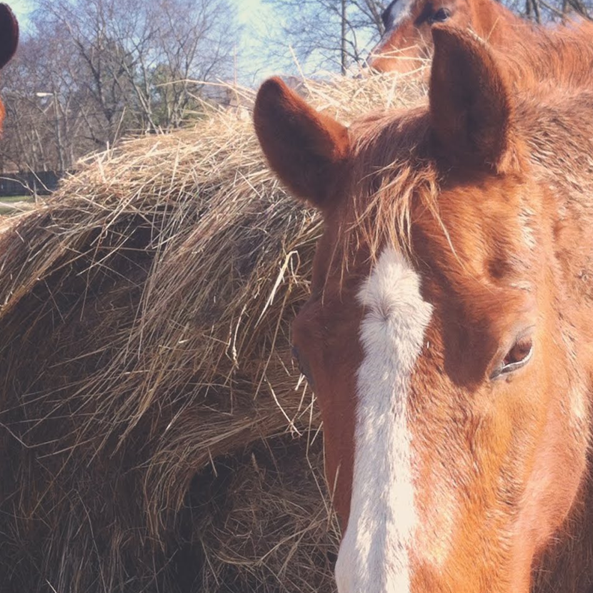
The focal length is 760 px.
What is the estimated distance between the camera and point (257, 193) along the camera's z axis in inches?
123

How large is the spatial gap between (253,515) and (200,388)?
1.90 ft

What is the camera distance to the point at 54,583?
3383 mm

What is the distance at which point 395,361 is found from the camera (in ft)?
4.81

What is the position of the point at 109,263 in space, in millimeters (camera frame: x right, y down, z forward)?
(-844, -143, 3533)

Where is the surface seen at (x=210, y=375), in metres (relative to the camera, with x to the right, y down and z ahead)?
(-0.34, 0.32, 3.08)

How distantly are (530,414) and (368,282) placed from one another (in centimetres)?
44

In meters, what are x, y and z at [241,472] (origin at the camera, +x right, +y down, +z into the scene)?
(-0.24, 0.77, 3.27)

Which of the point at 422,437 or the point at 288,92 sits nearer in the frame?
the point at 422,437

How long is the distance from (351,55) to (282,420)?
3950mm

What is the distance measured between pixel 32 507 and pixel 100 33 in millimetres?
18706

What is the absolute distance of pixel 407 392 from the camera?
4.73ft

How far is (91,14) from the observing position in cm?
2054

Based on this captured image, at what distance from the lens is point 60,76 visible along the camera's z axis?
20.2 metres

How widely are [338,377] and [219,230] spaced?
64.2 inches

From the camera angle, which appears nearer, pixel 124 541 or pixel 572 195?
pixel 572 195

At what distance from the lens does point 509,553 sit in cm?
154

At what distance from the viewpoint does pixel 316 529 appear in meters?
2.95

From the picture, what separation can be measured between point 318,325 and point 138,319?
1.76 meters

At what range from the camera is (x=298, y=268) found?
288 cm

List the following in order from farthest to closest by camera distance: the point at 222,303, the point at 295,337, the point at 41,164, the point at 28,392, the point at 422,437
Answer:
the point at 41,164 → the point at 28,392 → the point at 222,303 → the point at 295,337 → the point at 422,437

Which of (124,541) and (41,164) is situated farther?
(41,164)

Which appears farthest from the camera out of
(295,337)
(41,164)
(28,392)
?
(41,164)
